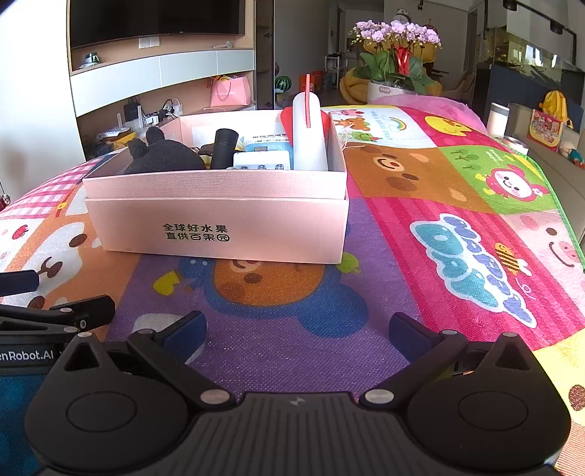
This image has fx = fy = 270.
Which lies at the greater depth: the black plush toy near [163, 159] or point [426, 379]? black plush toy near [163, 159]
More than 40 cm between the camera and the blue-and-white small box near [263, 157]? no
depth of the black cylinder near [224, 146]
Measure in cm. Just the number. 24.2
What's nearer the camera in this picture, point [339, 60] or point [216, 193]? point [216, 193]
